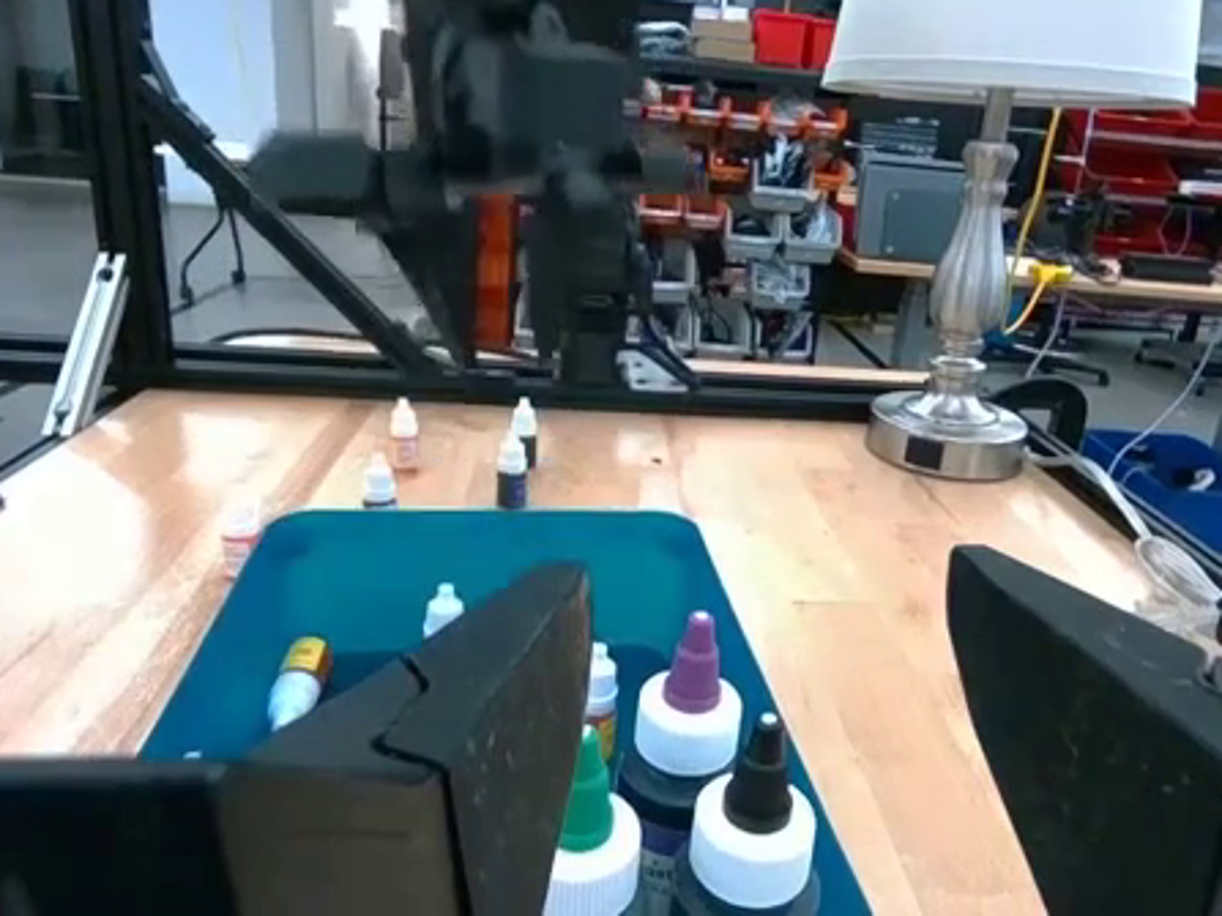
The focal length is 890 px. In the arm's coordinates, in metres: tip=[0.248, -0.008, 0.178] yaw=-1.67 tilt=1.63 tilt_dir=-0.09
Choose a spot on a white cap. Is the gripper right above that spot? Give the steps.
White cap: at (753, 865)
Where the gripper would land: below the picture
Offset right in the picture ≈ 0.011 m
Offset up in the picture ≈ 0.053 m
Picture right, in the arm's axes = (cos(yaw), sin(yaw)) = (cos(-1.67), sin(-1.67)) = (-0.099, -0.995)
Picture up, in the arm's axes = (-sin(yaw), cos(yaw)) = (0.995, -0.099)
Move = offset right · picture right + offset up · picture up = 0.011 · (-0.099, -0.995) + 0.053 · (0.995, -0.099) = (0.052, -0.016) m
New position = tip + move = (0.248, -0.008) + (0.052, -0.016) = (0.300, -0.024) m
Length of the move = √(0.052² + (-0.016)²) = 0.054 m
Lined up (within 0.02 m)? 0.054 ≥ 0.02, so no
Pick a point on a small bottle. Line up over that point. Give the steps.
Small bottle: at (296, 687)
Where the gripper would land: below the picture
Offset right in the picture ≈ -0.153 m
Offset up in the picture ≈ 0.203 m
Picture right, in the arm's axes = (cos(yaw), sin(yaw)) = (cos(-1.67), sin(-1.67)) = (-0.099, -0.995)
Picture up, in the arm's axes = (-sin(yaw), cos(yaw)) = (0.995, -0.099)
Move = offset right · picture right + offset up · picture up = -0.153 · (-0.099, -0.995) + 0.203 · (0.995, -0.099) = (0.217, 0.132) m
New position = tip + move = (0.248, -0.008) + (0.217, 0.132) = (0.465, 0.124) m
Length of the move = √(0.217² + 0.132²) = 0.254 m
Already lined up (within 0.02 m)? 0.254 ≥ 0.02, so no
